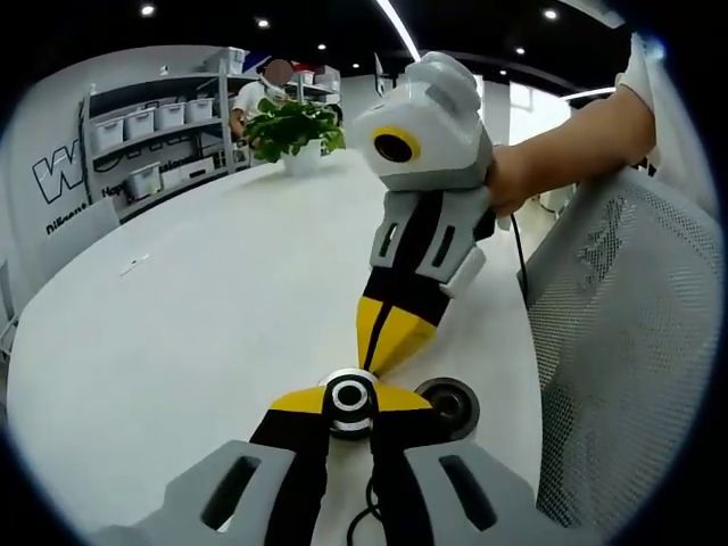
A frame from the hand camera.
Query: Distance of the potted plant located at column 295, row 123 from the lens (m)? Tell me briefly.
Result: Its depth is about 0.647 m.
Query: What's the range from the camera to the spot at column 485, row 113 (m)? Tell me briefly.
Result: Roughly 3.799 m.
Query: What's the z-distance of the spot at column 404, row 106 from the camera (m)? Tell me briefly.
Result: That's 0.097 m.
Query: The spot at column 269, row 192 or the spot at column 298, row 389, farther from camera? Tell me briefly.
Result: The spot at column 269, row 192 is the farther one.
Query: Please report the distance between the lens and the spot at column 256, row 380. Answer in m. Tell me briefly.
Result: 0.149 m.
